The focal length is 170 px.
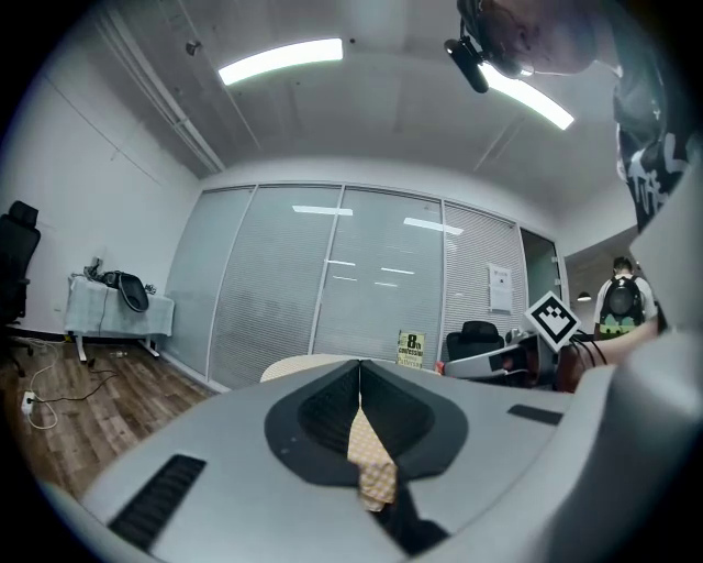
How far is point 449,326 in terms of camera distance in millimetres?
1336

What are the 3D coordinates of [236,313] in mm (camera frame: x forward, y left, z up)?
(1393, 1141, -324)

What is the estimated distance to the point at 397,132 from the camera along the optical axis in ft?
6.111

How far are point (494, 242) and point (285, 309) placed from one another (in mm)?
2297

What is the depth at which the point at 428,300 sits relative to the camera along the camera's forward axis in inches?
54.87

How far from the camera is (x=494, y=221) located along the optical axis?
1574 millimetres

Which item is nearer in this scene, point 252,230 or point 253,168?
point 252,230

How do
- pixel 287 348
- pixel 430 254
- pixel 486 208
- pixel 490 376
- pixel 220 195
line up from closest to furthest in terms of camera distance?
pixel 490 376 < pixel 287 348 < pixel 430 254 < pixel 486 208 < pixel 220 195

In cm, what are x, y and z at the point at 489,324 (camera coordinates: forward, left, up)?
(115.3, -113.7, -37.7)

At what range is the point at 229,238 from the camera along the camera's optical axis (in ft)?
5.174

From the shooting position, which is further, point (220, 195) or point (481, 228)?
point (220, 195)

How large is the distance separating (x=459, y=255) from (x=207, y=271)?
8.842ft

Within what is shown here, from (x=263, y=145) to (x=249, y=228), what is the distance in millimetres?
1512

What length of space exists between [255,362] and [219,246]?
1.319 metres

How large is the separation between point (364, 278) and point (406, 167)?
149.1 cm

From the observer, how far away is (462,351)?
3.857 feet

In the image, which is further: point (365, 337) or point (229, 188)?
point (229, 188)

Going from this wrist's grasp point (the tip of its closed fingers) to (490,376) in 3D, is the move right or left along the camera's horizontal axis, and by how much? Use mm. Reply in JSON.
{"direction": "right", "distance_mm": 155}

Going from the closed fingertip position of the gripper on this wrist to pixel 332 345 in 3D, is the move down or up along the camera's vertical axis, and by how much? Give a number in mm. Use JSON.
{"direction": "down", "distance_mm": 496}

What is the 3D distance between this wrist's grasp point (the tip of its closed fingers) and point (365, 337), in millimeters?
1303

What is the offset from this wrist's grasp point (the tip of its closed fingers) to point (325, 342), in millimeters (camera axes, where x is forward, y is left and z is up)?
(1226, 252, -470)

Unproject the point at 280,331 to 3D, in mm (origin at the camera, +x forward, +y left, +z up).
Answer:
(1356, 652, -451)

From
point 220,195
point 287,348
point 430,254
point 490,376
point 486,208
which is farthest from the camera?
point 220,195

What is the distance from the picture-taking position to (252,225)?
1.603 meters

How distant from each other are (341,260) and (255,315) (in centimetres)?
95.1

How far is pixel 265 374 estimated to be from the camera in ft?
1.912

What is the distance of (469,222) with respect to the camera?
156.5 cm
